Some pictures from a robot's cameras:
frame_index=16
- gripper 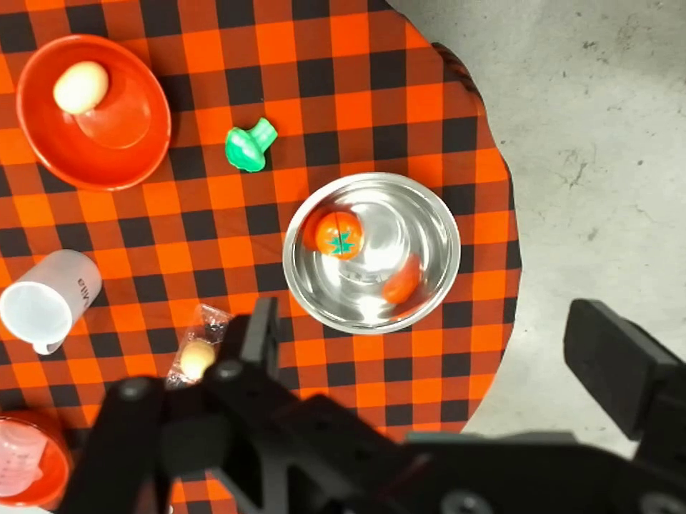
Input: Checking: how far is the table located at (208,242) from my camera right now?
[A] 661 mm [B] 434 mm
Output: A
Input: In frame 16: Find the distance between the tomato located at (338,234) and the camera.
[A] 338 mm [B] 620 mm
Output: B
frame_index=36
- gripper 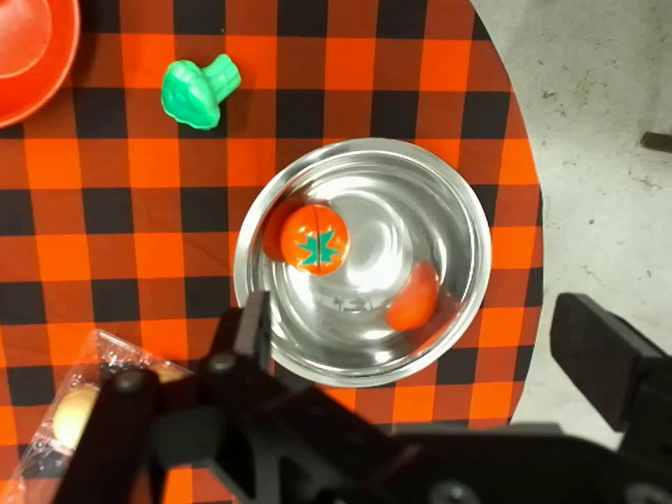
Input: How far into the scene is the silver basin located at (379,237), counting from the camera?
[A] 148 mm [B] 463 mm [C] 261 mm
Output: B
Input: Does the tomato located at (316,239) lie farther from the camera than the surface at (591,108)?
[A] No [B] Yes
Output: A
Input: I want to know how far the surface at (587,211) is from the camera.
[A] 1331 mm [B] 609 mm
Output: A
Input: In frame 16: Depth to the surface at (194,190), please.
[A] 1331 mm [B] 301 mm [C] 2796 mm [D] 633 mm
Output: D
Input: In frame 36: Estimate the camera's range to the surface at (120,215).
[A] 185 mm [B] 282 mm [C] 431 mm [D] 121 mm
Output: C
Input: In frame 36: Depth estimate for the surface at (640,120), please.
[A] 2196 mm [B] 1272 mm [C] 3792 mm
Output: B
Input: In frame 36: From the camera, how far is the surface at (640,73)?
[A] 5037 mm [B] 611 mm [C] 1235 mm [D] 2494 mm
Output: C
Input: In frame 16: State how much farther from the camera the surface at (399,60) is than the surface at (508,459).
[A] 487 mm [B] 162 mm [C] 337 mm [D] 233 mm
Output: A
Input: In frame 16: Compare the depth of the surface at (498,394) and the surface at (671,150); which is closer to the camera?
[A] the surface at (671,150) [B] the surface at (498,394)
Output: A
